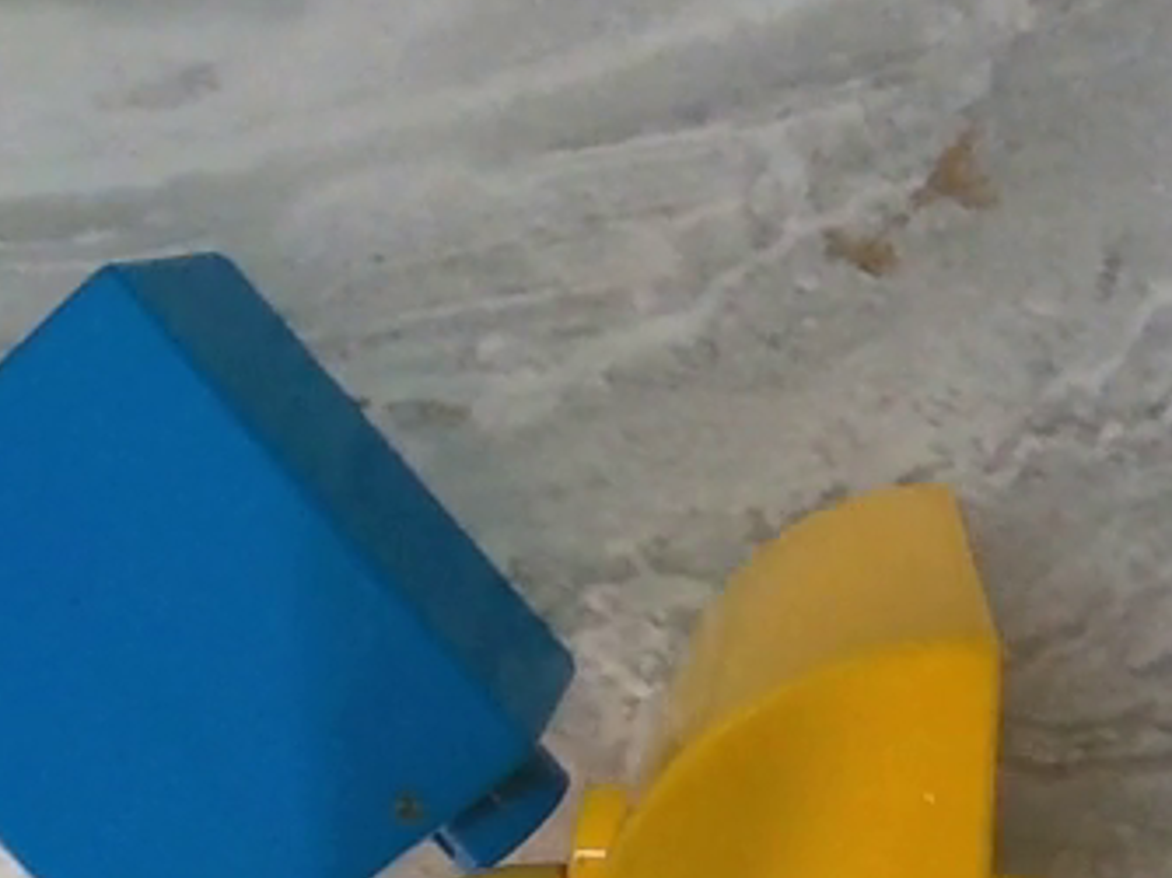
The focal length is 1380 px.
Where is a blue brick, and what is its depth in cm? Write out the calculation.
Pixel: (155, 599)
Edge pixels: (2, 842), (404, 468)
Size in the image = sqrt((404 - 2)**2 + (842 - 468)**2) = 549 px
Physical size ~ 3.4 cm
Distance from the camera = focal length * physical size / size in the image = 1380 * 3.4 / 549 = 8.5 cm
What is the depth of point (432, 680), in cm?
8.3
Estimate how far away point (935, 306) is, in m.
0.090
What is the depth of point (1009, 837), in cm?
9.6
